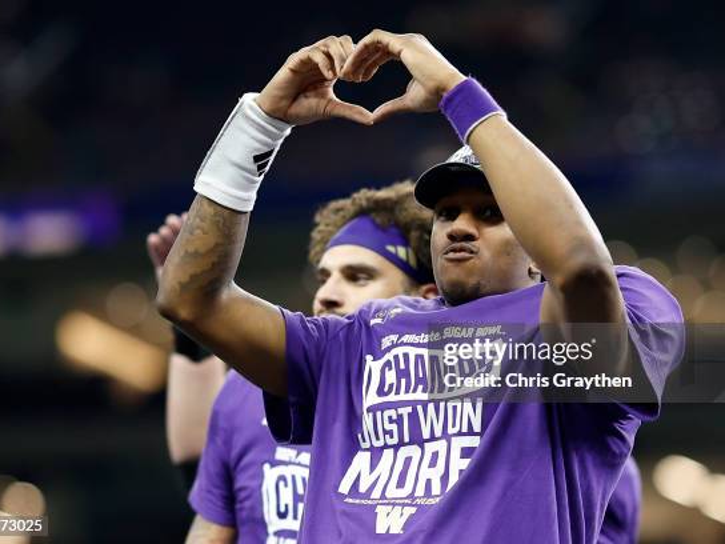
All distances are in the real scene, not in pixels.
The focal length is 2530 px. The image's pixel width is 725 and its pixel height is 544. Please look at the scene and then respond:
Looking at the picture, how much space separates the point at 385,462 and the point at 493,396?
287 millimetres

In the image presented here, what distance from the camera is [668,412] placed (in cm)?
3295

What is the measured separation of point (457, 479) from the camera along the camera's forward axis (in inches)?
196

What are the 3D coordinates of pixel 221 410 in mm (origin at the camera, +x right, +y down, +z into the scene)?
(-427, 419, 7678)

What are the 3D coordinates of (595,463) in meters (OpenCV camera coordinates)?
(0.47, 0.39, 5.10)

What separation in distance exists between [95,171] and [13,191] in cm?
122

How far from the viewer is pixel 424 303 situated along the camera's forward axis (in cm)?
586

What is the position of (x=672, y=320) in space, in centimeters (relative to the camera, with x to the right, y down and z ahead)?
(62, 10, 504)

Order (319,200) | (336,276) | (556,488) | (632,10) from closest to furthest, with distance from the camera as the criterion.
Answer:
(556,488)
(336,276)
(319,200)
(632,10)

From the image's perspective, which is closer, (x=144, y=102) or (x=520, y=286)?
(x=520, y=286)

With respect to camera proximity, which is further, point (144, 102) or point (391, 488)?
point (144, 102)

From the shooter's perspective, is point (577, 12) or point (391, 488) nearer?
point (391, 488)

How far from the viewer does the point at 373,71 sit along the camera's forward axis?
513cm

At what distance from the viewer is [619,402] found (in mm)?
4826

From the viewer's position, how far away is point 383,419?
5.29m

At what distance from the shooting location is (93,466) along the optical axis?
35738mm

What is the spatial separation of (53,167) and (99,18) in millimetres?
5476

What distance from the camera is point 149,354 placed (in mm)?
37428

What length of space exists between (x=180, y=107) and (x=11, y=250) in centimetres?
324

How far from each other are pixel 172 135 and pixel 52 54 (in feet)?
9.72

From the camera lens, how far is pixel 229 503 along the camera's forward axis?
24.9ft

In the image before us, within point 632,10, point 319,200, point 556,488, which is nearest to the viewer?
point 556,488

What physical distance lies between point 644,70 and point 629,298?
26.5 metres
